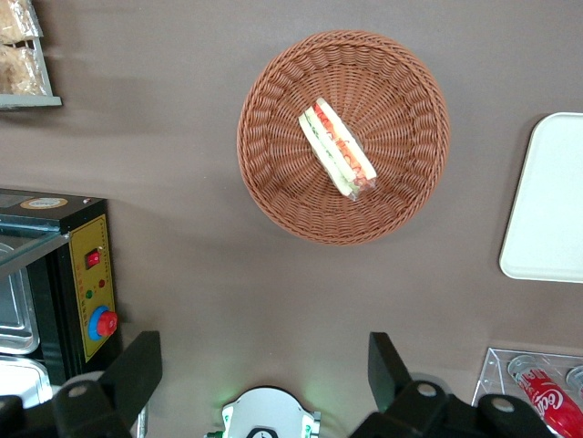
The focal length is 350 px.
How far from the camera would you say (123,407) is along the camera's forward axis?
4.55 inches

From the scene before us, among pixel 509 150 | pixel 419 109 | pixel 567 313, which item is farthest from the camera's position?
pixel 567 313

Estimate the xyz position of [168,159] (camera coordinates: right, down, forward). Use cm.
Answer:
(-20.3, -10.5, 57.2)

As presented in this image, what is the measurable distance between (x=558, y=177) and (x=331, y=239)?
1.187ft

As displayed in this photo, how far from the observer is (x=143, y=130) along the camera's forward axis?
0.56 m

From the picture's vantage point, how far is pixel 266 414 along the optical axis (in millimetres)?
644

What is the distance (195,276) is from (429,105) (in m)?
0.47

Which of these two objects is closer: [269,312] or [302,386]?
[269,312]

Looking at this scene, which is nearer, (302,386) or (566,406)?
(566,406)

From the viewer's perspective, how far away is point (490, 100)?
51.0 cm

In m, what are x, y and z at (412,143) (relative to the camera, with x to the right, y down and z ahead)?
(0.176, -0.119, 0.526)

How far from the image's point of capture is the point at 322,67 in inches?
19.69

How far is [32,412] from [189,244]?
0.53 metres

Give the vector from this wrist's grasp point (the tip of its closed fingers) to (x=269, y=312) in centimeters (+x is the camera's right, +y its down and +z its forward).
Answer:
(-3.4, 11.2, 49.1)

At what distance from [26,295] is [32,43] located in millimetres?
367

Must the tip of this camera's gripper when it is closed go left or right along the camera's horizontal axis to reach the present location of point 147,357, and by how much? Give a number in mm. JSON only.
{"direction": "left", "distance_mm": 44}

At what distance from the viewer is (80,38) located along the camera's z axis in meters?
0.52

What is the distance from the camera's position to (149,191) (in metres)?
0.59

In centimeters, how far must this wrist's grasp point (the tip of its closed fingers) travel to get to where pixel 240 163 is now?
38.1

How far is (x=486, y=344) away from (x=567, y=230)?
0.24 meters

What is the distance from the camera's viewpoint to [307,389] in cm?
70.7

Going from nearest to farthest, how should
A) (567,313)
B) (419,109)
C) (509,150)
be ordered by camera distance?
(419,109)
(509,150)
(567,313)

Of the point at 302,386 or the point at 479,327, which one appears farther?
the point at 302,386

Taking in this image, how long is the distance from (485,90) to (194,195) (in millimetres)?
473

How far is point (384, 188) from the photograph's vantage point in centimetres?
55.0

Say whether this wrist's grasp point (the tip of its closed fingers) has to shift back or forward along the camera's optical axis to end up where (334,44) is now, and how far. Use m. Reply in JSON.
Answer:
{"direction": "forward", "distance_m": 0.288}

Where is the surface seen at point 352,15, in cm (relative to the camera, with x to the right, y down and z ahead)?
(8.1, -28.9, 48.8)
